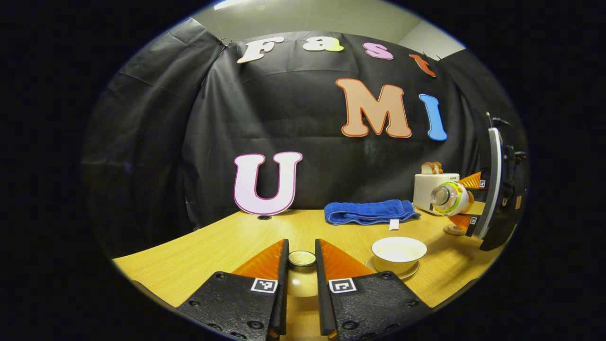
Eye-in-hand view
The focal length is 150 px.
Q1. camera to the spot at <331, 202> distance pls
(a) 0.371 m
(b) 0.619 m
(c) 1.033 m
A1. (b) 0.619 m

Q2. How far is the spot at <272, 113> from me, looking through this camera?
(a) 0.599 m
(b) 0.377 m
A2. (a) 0.599 m

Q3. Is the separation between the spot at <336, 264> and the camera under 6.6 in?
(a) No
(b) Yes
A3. (b) Yes

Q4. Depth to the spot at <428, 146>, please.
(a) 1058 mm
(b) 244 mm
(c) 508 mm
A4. (c) 508 mm

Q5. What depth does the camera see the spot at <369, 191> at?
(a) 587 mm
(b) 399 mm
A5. (a) 587 mm

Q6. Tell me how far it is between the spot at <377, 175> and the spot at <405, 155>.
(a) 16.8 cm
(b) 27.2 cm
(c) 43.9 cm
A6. (a) 16.8 cm

